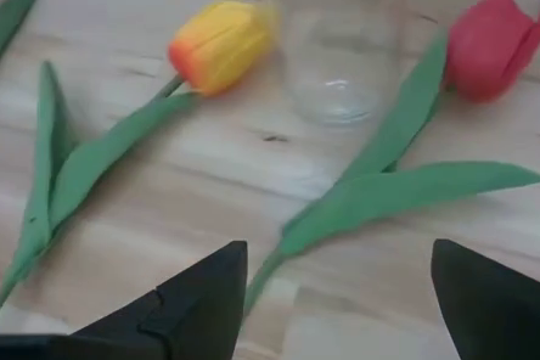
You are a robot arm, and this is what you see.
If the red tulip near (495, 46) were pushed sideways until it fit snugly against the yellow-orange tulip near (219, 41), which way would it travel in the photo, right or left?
left
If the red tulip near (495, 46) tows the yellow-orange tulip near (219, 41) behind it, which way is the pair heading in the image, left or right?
right
